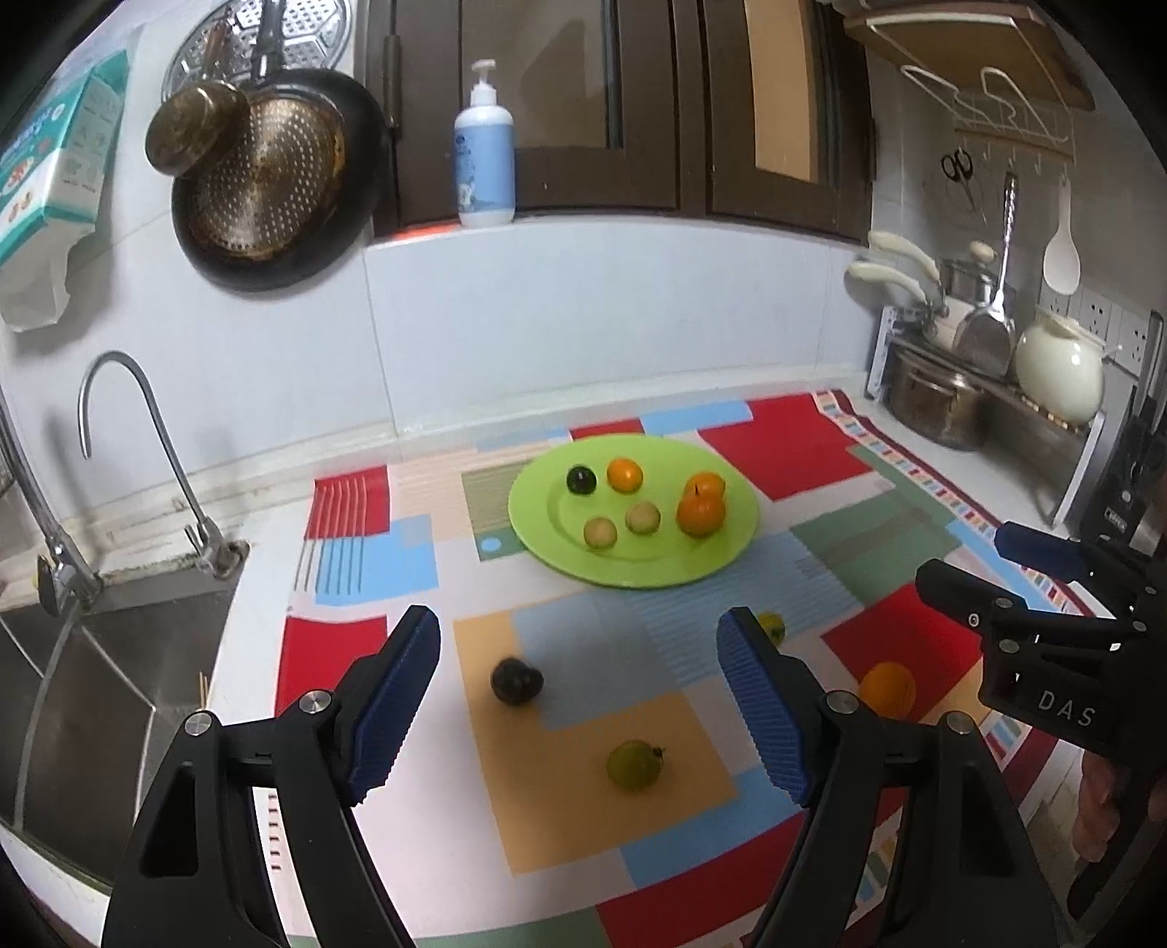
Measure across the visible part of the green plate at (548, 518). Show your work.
True span ≈ 21.3 cm
Edges: (509, 497), (756, 524)
Apparent span = √((756 - 509)² + (524 - 497)²) = 248 px
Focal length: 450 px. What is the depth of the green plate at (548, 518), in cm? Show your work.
Depth = focal length × true span / apparent span = 450 × 21.3 / 248 = 38.6 cm
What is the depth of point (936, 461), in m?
0.469
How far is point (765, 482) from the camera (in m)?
0.434
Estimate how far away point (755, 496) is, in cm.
37.8
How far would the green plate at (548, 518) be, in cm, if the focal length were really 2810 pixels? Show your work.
Depth = focal length × true span / apparent span = 2810 × 21.3 / 248 = 241.3 cm
